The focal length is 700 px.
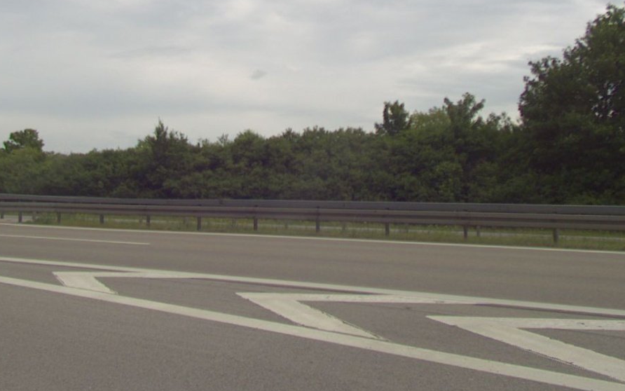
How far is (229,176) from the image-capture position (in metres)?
43.8

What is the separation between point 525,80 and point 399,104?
8877 millimetres

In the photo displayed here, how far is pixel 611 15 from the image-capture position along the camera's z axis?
37624 millimetres

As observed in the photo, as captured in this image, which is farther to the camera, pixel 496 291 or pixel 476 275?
pixel 476 275

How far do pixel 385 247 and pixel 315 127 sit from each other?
30582 mm

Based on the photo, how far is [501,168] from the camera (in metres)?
38.0

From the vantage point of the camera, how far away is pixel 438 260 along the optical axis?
13120 millimetres

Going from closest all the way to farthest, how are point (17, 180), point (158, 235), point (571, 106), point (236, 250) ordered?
point (236, 250) → point (158, 235) → point (571, 106) → point (17, 180)

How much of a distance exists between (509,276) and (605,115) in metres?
27.7

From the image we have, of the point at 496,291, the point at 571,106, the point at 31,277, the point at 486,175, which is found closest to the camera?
the point at 496,291

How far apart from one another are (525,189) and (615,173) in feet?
13.2

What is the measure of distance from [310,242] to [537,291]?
27.4ft

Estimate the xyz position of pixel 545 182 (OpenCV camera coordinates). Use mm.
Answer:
(11229, -647, 35870)

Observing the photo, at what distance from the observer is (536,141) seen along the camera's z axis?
36.3m

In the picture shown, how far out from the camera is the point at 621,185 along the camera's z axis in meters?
34.0

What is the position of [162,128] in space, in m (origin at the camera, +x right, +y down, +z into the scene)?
(-10.17, -4.35, 46.10)

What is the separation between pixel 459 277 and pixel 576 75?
89.4 ft

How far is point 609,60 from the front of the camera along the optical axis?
33.7 m

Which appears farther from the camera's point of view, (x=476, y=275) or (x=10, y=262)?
(x=10, y=262)

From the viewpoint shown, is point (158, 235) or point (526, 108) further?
point (526, 108)

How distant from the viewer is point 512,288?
9.55 metres

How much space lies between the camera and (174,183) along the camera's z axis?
44.7m

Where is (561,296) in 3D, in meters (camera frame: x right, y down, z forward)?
(2.97, 1.17, 8.97)
